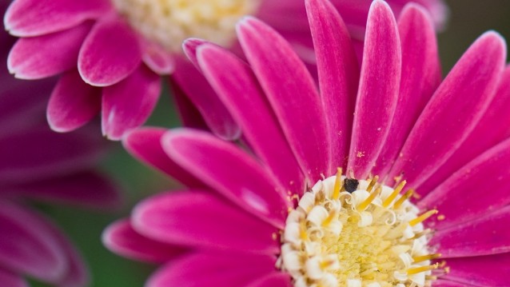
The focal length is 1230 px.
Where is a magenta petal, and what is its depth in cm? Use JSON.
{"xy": [288, 94], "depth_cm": 14.9}
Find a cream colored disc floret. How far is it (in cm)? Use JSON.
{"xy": [357, 255], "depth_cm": 17.3}
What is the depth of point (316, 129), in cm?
15.5
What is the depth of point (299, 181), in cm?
16.0
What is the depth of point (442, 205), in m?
0.172
